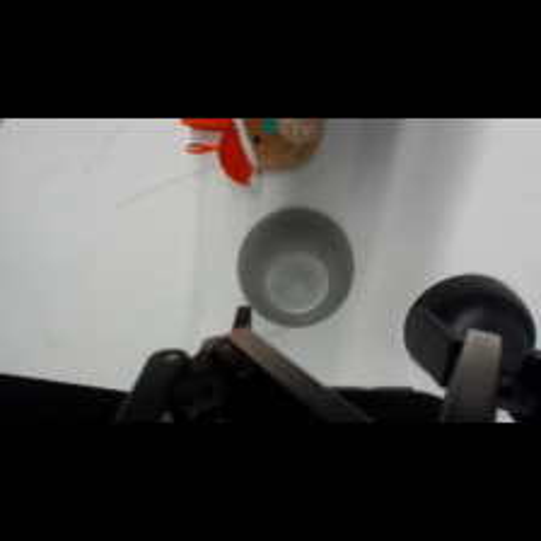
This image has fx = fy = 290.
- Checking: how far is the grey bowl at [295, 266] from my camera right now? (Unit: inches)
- 15.6 in
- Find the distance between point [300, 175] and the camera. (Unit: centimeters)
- 41.1 cm
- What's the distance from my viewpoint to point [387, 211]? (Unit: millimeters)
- 420 mm
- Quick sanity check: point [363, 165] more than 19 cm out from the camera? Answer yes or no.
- yes
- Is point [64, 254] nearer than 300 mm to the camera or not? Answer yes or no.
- no
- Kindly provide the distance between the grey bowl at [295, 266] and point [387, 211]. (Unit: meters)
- 0.158 m
